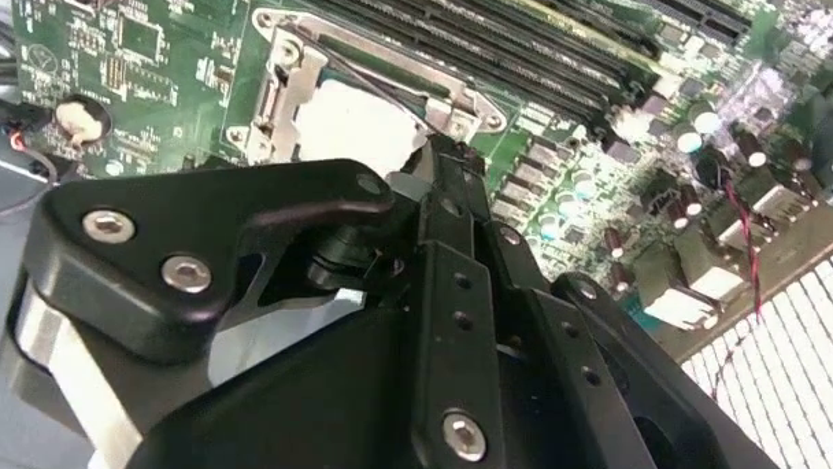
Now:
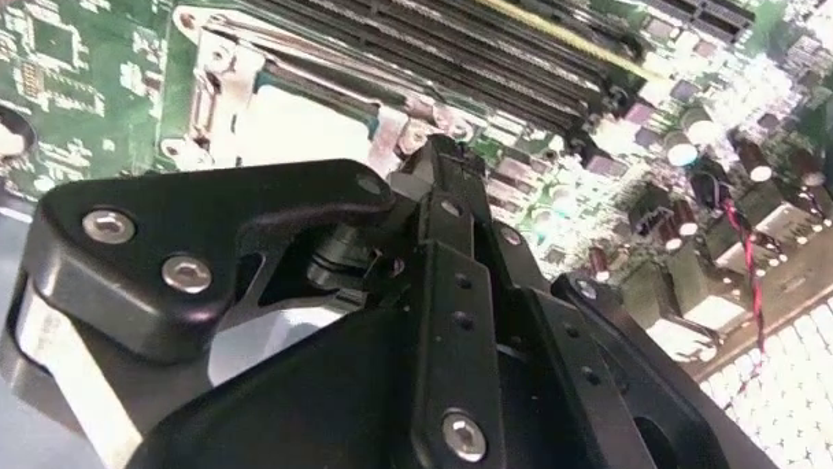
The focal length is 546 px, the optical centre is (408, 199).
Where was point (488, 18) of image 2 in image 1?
[525, 22]
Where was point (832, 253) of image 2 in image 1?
[818, 228]
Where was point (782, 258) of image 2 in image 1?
[776, 235]
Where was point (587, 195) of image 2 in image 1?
[604, 180]
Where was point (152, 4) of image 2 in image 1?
[232, 7]
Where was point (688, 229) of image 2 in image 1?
[694, 209]
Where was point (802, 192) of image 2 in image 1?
[793, 177]
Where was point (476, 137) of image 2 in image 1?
[509, 127]
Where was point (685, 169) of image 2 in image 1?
[691, 156]
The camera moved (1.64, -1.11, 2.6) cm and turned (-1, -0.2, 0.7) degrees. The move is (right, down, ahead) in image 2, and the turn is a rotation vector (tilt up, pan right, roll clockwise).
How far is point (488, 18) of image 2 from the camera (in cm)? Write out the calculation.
In image 1: (525, 22)
Lens distortion: small
With the camera's turn undone = (525, 22) rotated by (1, 0.2, -0.7) degrees = (525, 10)
Parallax in x = 525 − 488 = 37 px
Pixels from centre = 525 − 408 = 117 px
Depth = (focal length × move right − pixels from centre × move ahead) ÷ parallax = (546 × 1.64 − 117 × 2.6) ÷ 37 = (895.44 − 304.2) ÷ 37 = 591.24 ÷ 37 = 16.0 cm
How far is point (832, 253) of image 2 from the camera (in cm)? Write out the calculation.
In image 1: (818, 228)
Lens distortion: small
With the camera's turn undone = (818, 228) rotated by (1, 0.2, -0.7) degrees = (821, 213)
Parallax in y = 213 − 253 = -40 px
Pixels from centre = 213 − 199 = 14 px
Depth = (focal length × move down − pixels from centre × move ahead) ÷ parallax = (546 × (-1.11) − 14 × 2.6) ÷ (-40) = (-606.06 − 36.4) ÷ (-40) = -642.46 ÷ (-40) = 16.1 cm
